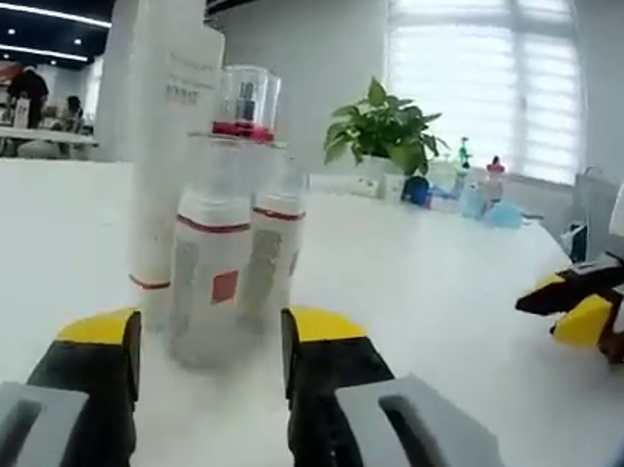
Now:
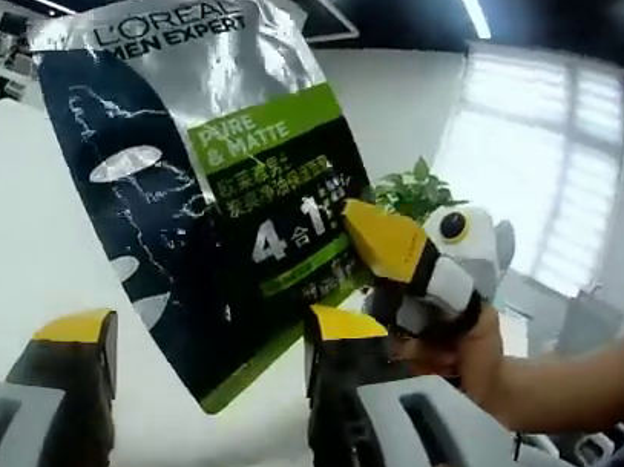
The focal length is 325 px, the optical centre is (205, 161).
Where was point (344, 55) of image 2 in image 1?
[259, 7]
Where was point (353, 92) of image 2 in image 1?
[278, 40]
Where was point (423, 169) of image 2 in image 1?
[379, 92]
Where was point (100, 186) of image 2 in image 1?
moved
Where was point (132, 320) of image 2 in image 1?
out of view
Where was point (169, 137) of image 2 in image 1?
moved
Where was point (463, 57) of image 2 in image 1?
out of view
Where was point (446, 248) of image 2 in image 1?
out of view
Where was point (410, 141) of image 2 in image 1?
[351, 72]
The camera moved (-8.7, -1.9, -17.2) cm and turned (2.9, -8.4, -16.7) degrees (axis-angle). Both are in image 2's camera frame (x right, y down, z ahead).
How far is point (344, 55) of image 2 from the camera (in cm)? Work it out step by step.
Same point in image 1: (259, 7)
Lens distortion: too large to triangulate
Depth ~ 317.5 cm
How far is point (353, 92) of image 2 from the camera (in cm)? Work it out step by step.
Same point in image 1: (278, 40)
Lens distortion: too large to triangulate
Depth ~ 293.1 cm
